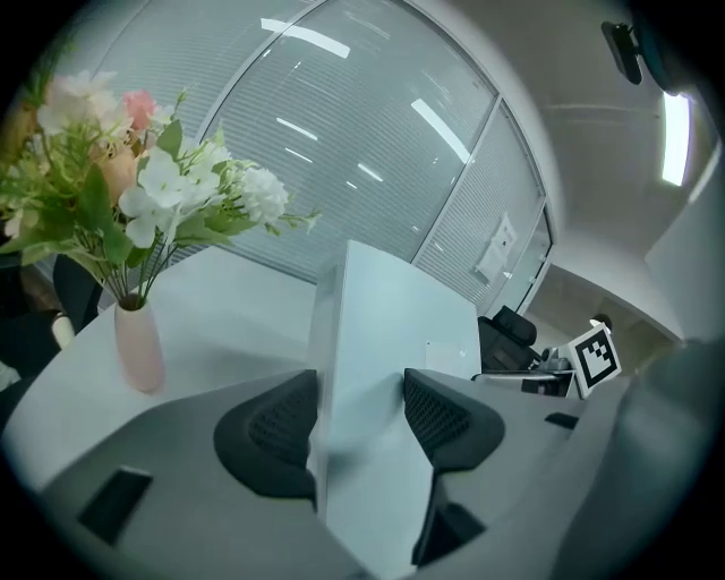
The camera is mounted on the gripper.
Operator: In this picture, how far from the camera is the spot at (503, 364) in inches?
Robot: 38 inches.
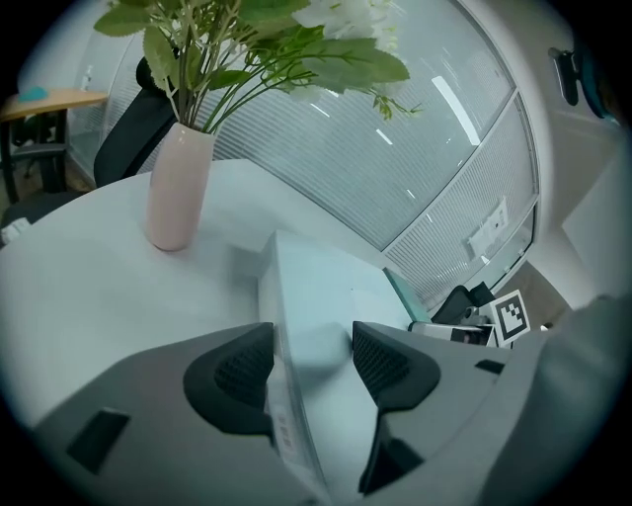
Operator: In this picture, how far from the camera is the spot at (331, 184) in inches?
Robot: 27 inches.
